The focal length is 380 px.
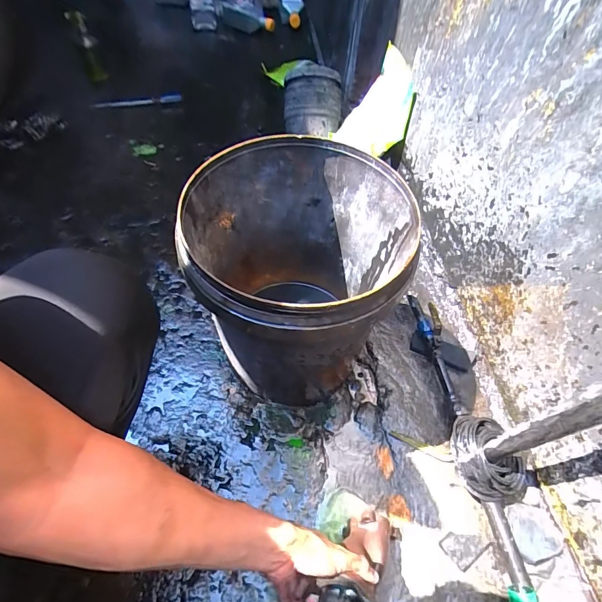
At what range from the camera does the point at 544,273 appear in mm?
574

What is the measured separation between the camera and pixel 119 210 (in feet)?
2.918

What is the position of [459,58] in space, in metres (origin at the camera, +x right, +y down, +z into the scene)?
(0.293, -0.448, 0.694)

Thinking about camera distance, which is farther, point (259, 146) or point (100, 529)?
point (259, 146)

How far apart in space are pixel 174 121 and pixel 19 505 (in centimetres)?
106.4

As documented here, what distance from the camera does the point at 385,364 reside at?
73.8 centimetres

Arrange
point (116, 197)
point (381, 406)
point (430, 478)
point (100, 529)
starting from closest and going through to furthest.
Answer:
1. point (100, 529)
2. point (430, 478)
3. point (381, 406)
4. point (116, 197)

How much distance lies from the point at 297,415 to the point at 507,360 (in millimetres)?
388

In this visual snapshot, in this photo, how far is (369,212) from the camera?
1.926ft

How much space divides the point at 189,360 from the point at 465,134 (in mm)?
676

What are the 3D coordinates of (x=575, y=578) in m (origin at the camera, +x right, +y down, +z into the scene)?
(0.397, 0.402, 0.545)

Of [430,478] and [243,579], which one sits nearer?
[243,579]

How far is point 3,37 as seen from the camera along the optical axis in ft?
3.407

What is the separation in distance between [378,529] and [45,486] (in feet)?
1.463

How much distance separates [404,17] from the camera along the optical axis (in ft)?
2.774

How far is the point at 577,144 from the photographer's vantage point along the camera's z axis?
19.70 inches

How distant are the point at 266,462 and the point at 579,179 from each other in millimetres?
626

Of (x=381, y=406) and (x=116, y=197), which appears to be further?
(x=116, y=197)

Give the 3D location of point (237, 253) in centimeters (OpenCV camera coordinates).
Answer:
(-11.4, -8.5, 67.0)

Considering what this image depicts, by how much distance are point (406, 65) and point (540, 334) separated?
64.2 centimetres

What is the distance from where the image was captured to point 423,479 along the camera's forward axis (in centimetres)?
63.1

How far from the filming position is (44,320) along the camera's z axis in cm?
29.7

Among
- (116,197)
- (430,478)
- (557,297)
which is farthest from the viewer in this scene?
(116,197)
